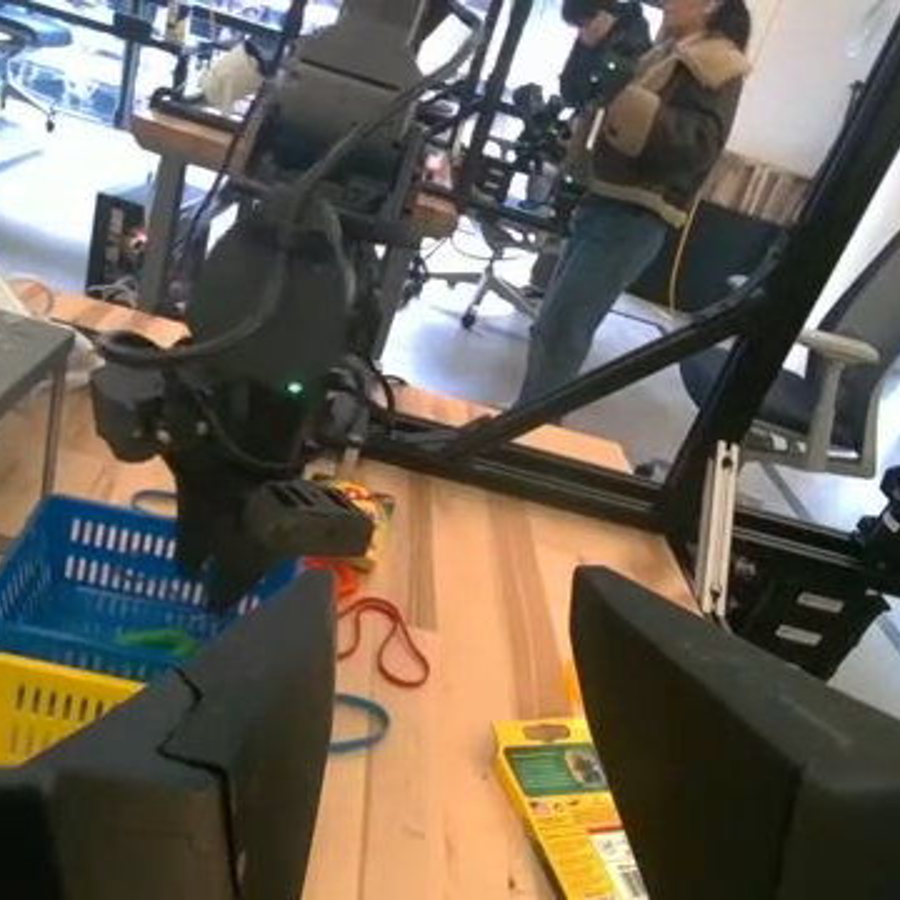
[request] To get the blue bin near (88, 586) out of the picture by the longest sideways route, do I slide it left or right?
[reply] right
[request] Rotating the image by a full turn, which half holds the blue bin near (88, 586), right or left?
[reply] left
